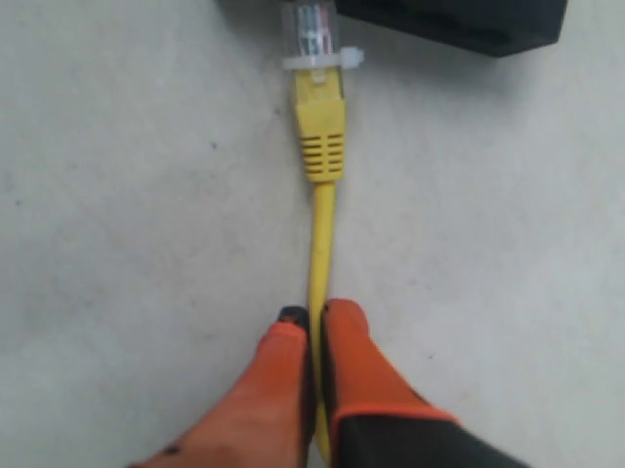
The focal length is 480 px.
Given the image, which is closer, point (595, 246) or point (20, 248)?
point (20, 248)

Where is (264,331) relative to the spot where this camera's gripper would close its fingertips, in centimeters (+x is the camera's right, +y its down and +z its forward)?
(-1.4, -0.2, 0.9)

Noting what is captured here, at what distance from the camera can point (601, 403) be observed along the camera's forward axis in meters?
0.16

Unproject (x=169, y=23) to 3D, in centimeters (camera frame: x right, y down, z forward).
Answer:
(-3.3, -4.5, 11.3)

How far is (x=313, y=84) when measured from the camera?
106 millimetres

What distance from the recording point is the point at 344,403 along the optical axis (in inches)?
2.98

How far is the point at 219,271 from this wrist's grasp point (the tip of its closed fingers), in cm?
3.2

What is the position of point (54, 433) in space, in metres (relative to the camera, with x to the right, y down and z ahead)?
(-0.064, 0.054, 0.120)

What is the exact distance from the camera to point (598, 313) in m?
0.15

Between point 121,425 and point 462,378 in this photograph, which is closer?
point 121,425

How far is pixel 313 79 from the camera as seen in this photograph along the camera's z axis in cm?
10.6

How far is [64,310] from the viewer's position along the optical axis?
0.12 metres

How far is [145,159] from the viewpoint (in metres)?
0.12

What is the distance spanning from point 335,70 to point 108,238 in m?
0.07

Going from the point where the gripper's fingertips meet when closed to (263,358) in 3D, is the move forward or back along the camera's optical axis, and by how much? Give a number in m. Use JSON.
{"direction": "back", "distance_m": 0.031}

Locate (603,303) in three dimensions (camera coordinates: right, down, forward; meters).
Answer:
(0.093, 0.029, 0.155)

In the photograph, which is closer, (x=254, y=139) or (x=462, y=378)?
(x=254, y=139)

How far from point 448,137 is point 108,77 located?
0.09 meters

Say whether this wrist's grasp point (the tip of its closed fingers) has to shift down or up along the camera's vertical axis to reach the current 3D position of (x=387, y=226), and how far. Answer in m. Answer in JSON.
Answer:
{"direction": "up", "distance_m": 0.030}

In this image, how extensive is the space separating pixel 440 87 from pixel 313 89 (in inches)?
1.71

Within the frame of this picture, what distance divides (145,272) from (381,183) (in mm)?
66

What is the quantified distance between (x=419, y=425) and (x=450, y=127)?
0.09 metres

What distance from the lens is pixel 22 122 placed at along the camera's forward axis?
109mm

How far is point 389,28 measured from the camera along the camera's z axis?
0.412ft

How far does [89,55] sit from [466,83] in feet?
0.32
